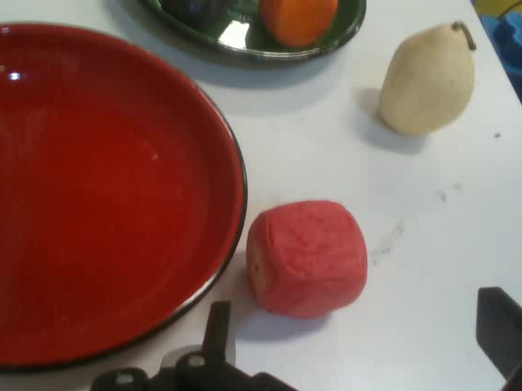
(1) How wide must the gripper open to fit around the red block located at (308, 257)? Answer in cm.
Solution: about 7.0 cm
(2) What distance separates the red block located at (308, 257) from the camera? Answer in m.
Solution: about 0.301 m
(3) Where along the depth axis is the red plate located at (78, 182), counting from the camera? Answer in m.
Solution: about 0.354 m
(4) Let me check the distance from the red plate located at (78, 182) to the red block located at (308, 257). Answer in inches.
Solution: about 6.2 in
